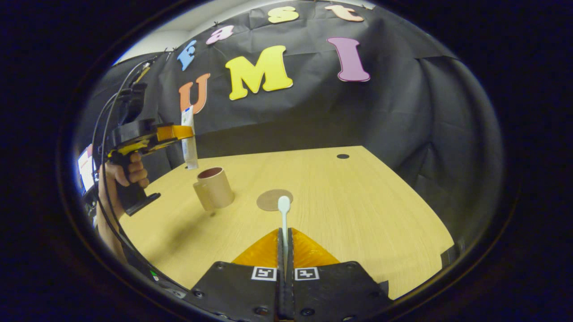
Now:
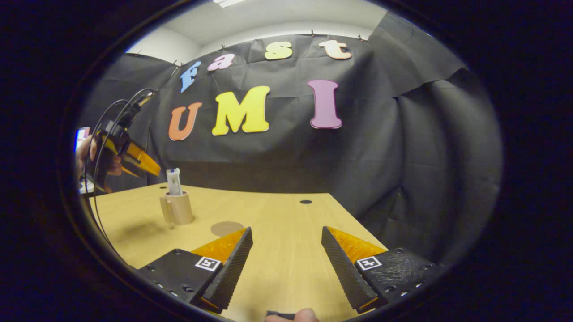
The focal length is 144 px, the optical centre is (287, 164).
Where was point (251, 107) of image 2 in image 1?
[268, 66]
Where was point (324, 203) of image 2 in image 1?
[361, 157]
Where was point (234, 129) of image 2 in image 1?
[254, 90]
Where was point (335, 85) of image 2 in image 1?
[355, 42]
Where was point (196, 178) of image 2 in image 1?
[222, 147]
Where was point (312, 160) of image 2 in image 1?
[344, 114]
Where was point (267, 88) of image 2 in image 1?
[282, 47]
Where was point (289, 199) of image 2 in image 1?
[325, 155]
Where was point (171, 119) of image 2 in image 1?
[180, 97]
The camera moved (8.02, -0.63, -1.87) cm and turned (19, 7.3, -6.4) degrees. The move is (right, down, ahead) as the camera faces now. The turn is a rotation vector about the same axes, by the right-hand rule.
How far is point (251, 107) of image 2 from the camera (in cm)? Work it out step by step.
Match in image 1: (268, 66)
Lens distortion: too large to triangulate
Depth ≈ 76.1 cm
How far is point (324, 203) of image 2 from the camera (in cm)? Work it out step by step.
Match in image 1: (361, 157)
Lens distortion: too large to triangulate
Depth ≈ 57.7 cm
